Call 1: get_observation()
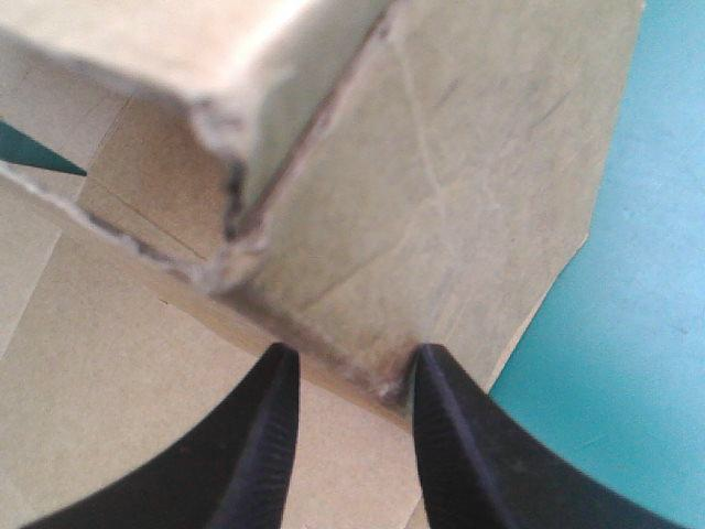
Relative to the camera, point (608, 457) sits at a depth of 8.1 in.
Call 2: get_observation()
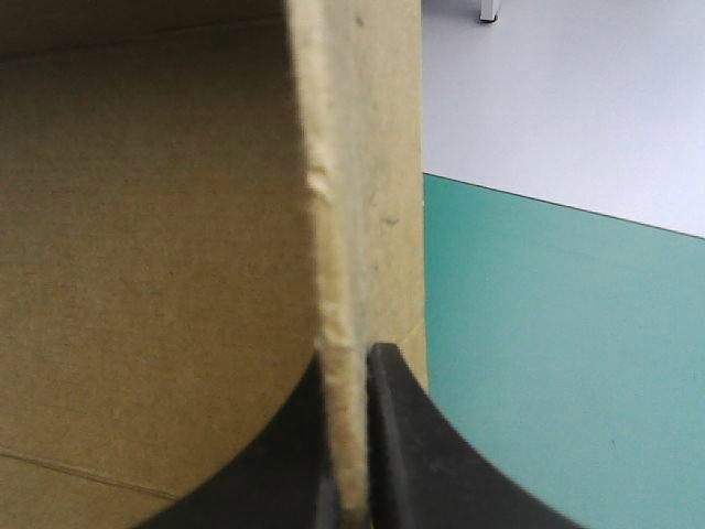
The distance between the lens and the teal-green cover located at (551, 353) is 18.5 in.
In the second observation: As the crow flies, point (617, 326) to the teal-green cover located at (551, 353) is 2.4 in.
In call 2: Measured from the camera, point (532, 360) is 18.5 in away.
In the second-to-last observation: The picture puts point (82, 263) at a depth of 12.9 in.
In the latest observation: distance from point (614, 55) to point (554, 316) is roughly 30.8 in
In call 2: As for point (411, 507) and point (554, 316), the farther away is point (554, 316).
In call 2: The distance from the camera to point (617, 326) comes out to 18.7 in.
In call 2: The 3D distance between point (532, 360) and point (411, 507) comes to 17.3 in.
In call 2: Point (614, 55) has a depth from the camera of 41.7 in.
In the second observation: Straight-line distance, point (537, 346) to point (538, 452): 3.5 in.
